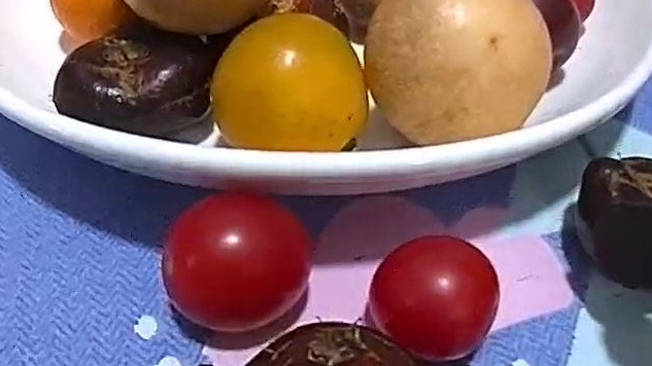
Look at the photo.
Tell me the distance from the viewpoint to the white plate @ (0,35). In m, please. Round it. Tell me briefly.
In camera coordinates, the white plate @ (0,35) has a depth of 0.18 meters.
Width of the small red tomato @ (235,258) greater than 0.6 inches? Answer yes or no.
Yes.
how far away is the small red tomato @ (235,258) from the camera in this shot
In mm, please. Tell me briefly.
The distance between the lens and the small red tomato @ (235,258) is 123 millimeters.
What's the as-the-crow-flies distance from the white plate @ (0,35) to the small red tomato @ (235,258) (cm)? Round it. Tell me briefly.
The Euclidean distance from the white plate @ (0,35) to the small red tomato @ (235,258) measures 13 centimeters.
